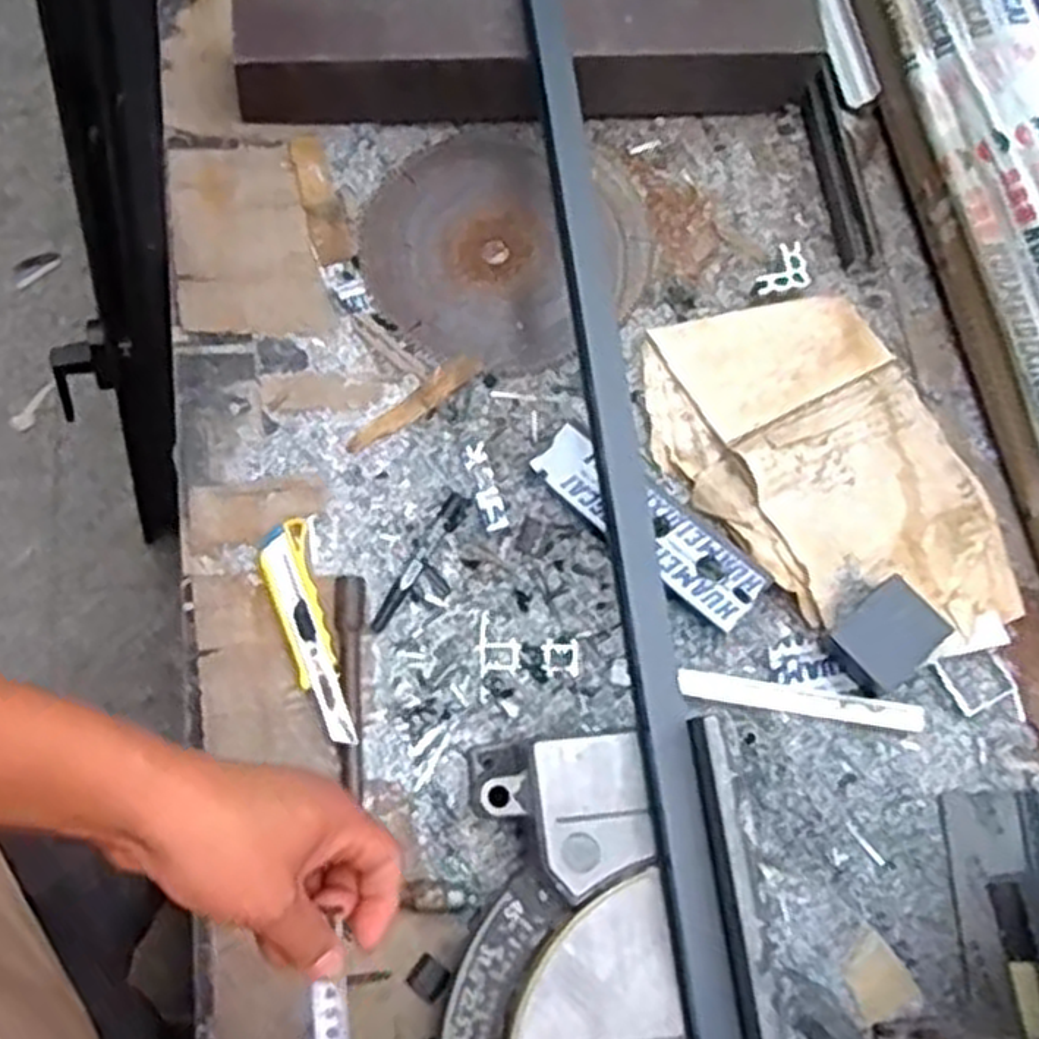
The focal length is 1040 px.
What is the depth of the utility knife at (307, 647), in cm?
80.5
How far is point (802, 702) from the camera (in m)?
0.798
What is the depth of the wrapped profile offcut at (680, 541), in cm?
83.6
